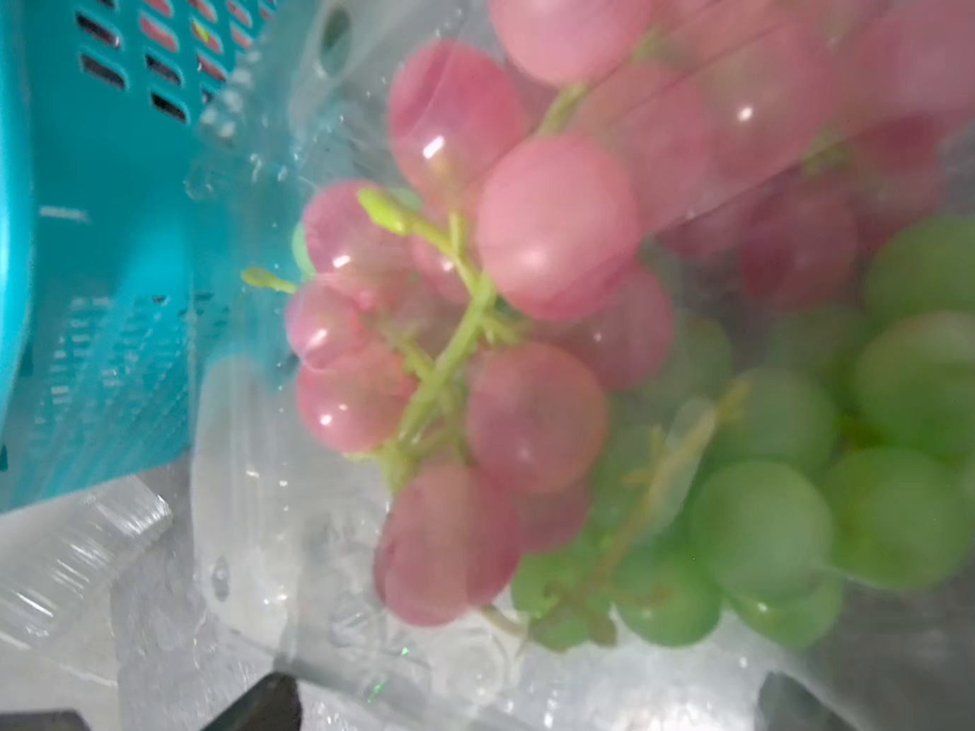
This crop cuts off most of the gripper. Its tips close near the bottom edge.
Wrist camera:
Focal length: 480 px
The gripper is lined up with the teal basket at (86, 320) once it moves 131 millimeters to the left and 52 millimeters up.
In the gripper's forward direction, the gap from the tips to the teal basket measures 73 millimeters.
